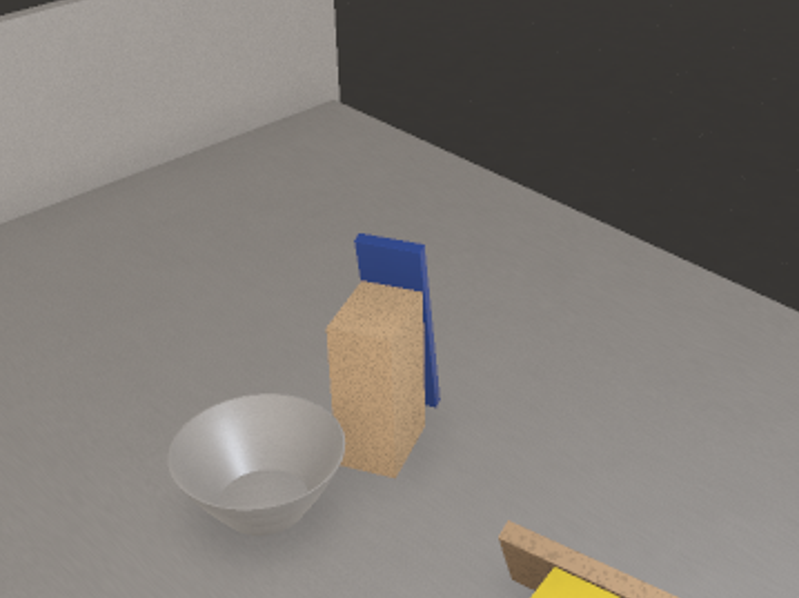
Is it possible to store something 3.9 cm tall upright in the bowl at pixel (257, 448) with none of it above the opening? yes
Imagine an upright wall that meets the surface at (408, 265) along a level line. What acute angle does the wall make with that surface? 10 degrees
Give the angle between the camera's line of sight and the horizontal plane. 34 degrees
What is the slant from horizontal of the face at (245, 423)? 61 degrees
